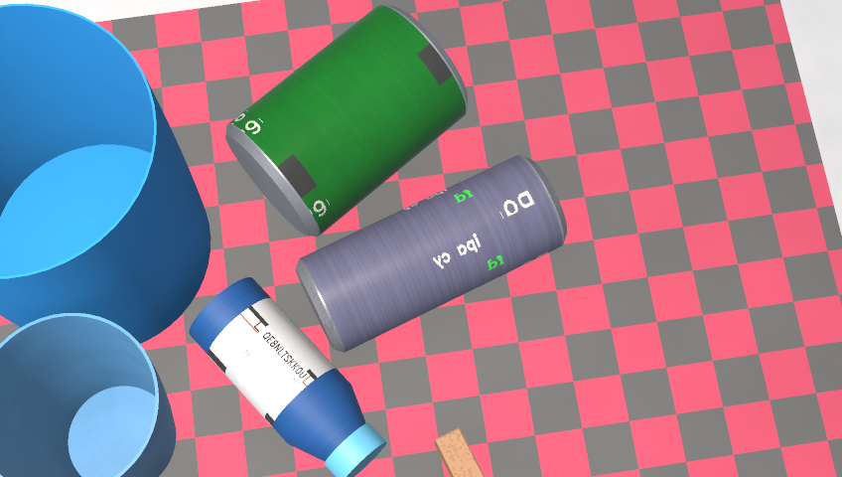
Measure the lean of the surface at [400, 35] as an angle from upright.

about 82°

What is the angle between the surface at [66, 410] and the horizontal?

about 82°

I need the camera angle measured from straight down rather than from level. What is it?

about 17°

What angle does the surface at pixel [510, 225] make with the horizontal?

about 25°

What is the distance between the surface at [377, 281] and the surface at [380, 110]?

about 0.085 m

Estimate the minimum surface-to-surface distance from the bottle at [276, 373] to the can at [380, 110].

about 0.035 m

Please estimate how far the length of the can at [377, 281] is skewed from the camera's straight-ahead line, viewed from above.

about 63°

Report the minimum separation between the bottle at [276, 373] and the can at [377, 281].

about 0.006 m

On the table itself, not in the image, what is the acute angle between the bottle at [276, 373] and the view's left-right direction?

about 47°

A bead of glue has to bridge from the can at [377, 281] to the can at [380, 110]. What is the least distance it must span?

about 0.007 m

